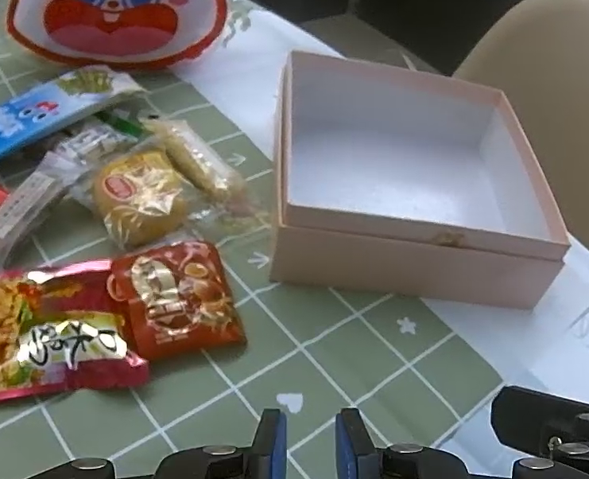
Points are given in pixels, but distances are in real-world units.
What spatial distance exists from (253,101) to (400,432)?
0.331 m

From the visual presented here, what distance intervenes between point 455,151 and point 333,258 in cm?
22.3

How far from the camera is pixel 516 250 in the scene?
37.3 cm

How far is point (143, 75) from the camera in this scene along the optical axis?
54.0 cm

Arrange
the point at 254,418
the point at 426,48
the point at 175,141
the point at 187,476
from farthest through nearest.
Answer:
the point at 426,48 → the point at 175,141 → the point at 254,418 → the point at 187,476

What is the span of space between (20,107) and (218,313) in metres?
0.261

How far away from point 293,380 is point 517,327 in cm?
17.1

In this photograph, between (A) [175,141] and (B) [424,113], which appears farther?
(B) [424,113]

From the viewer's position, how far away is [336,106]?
51.4cm

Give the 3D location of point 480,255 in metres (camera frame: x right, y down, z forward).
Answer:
(0.121, 0.009, 0.374)

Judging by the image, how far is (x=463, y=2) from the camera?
2120 millimetres

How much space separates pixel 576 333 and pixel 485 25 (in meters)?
1.957

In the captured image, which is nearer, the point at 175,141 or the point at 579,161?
the point at 175,141

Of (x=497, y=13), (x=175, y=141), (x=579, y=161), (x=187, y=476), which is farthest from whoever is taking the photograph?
(x=497, y=13)

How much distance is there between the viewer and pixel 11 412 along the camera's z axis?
29.4 cm

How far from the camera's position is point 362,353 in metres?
0.363

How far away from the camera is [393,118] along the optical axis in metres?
0.525

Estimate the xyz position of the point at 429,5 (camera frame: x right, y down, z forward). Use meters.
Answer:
(0.544, -0.960, 2.253)

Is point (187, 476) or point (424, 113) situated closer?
point (187, 476)

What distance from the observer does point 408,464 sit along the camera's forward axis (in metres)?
0.097

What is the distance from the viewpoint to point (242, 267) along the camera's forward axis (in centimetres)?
39.5

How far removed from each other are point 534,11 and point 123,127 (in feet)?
1.988

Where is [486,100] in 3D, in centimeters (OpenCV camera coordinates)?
(17.2, -12.7, 51.0)
